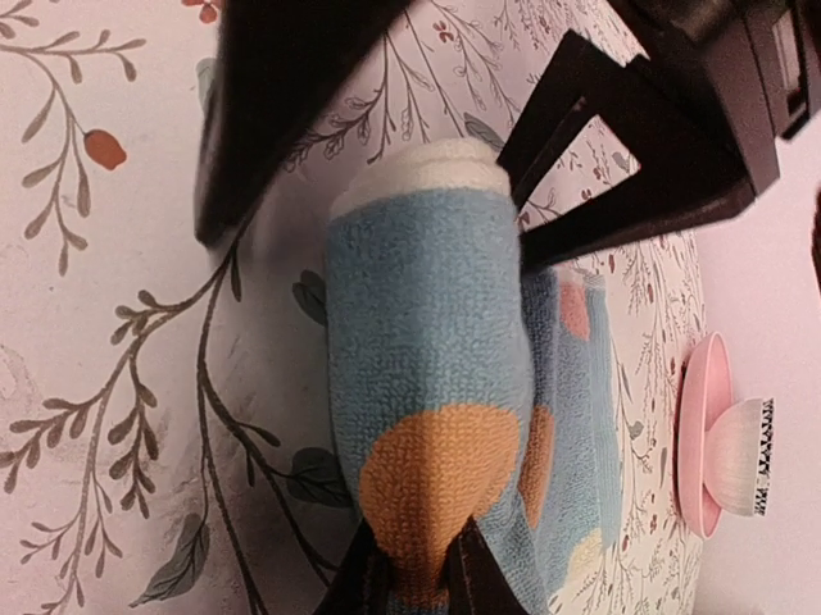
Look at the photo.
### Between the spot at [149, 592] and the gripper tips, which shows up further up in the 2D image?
the gripper tips

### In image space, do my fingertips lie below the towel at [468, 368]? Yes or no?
yes

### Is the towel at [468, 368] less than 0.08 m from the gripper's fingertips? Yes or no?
yes

